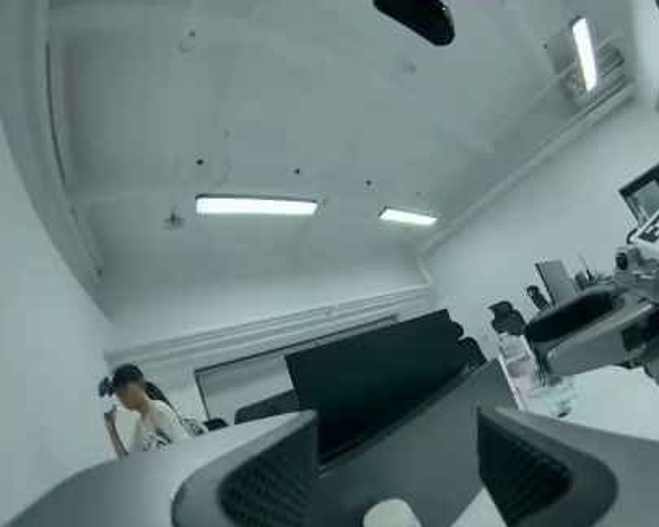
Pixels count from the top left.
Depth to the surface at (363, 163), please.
Its depth is about 3.09 meters.
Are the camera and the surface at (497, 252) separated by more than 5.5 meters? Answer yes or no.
no
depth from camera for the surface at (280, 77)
Depth: 1.97 meters.
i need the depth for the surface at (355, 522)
About 0.25 meters.
